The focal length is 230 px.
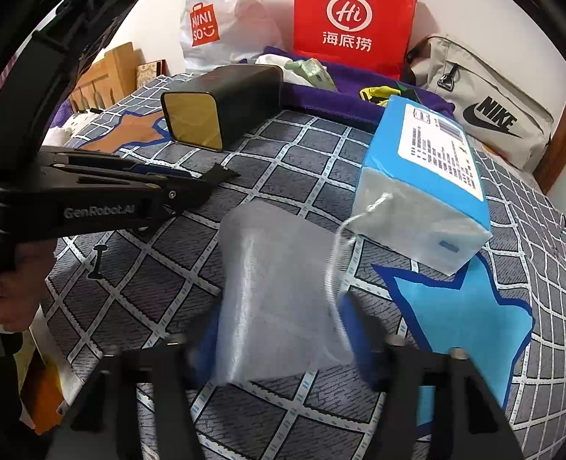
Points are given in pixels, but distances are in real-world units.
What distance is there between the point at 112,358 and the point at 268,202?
136 millimetres

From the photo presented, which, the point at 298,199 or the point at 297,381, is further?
the point at 298,199

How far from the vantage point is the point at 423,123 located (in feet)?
0.479

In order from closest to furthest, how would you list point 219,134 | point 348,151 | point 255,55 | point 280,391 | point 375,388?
point 375,388, point 280,391, point 219,134, point 348,151, point 255,55

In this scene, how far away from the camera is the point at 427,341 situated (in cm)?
10.1

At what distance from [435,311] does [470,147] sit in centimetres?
14.1

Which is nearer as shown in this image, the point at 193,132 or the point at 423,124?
the point at 423,124

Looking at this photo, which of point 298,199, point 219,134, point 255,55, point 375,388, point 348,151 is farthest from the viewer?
point 255,55

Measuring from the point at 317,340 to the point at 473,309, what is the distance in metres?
0.115

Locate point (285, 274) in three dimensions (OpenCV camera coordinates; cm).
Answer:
(0.1, 2.4, 12.3)

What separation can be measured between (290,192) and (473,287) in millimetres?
159

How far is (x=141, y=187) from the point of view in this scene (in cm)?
8.3

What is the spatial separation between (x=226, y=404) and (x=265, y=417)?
0.021 m

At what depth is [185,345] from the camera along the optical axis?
0.069 metres

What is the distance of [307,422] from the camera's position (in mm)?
80

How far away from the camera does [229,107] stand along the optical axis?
0.586 ft

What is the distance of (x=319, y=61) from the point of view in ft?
1.163

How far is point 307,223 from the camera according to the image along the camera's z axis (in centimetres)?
14.8

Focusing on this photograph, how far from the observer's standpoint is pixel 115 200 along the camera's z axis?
2.77 inches

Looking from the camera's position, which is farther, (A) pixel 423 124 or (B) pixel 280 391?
(A) pixel 423 124

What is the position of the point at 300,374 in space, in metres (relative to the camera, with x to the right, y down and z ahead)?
(0.008, 0.072, 0.097)

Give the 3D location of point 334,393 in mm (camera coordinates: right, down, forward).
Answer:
(25, 81, 90)

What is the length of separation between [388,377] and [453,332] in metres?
0.085
